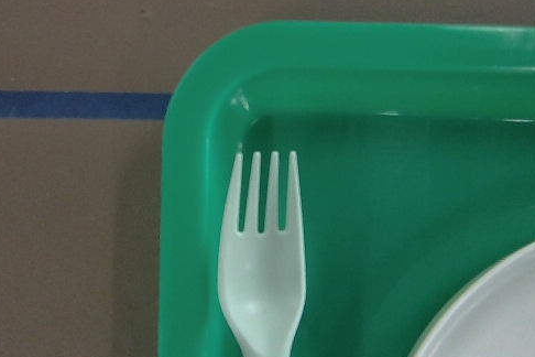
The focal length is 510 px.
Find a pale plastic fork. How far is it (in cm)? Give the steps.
Pixel: (263, 271)
Edges: (218, 293), (305, 293)
Size in pixels = 305 − 218 = 87 px
Real size ≈ 2.5 cm
Depth = focal length × real size ÷ size in pixels = 510 × 2.5 ÷ 87 = 14.7 cm
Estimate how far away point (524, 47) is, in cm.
15.4
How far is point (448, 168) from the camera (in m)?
0.185
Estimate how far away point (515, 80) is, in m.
0.159
